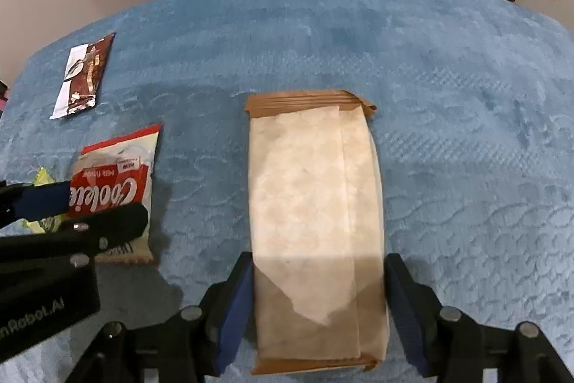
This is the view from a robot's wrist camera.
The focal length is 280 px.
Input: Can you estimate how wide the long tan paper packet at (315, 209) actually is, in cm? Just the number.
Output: 5
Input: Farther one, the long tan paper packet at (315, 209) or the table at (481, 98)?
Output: table
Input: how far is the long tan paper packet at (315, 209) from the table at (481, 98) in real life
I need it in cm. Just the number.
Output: 12
